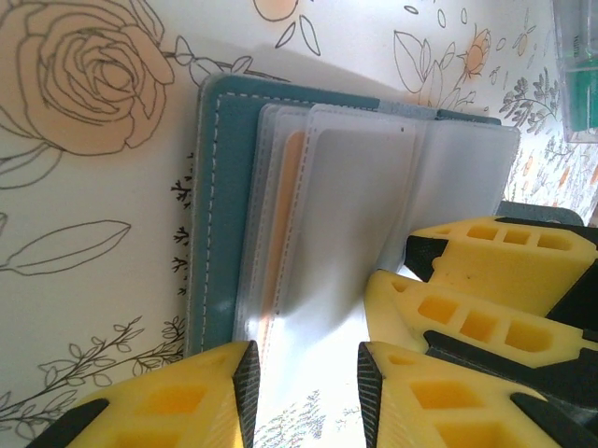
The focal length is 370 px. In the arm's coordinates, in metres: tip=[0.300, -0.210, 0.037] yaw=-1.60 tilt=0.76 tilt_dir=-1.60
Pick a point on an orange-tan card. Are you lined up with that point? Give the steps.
Orange-tan card: pixel (284, 205)
Where the gripper would land if lowered straight down: (272, 329)
Gap right in the image ≈ 0.004 m
Gap up in the image ≈ 0.038 m
Image right, in the arm's axes = (cos(yaw), sin(yaw)) = (cos(-1.60), sin(-1.60)) = (-0.029, -1.000)
Image up, in the arm's axes = (-sin(yaw), cos(yaw)) = (1.000, -0.029)
Move = gap right * image right + gap up * image up = 0.004 * (-0.029, -1.000) + 0.038 * (1.000, -0.029) = (0.038, -0.005) m
New position = tip + move = (0.300, -0.210) + (0.038, -0.005) = (0.338, -0.215) m
Length of the move = sqrt(0.038^2 + (-0.005)^2) = 0.038 m
Lined up (within 0.02 m)? 0.038 >= 0.02, so no
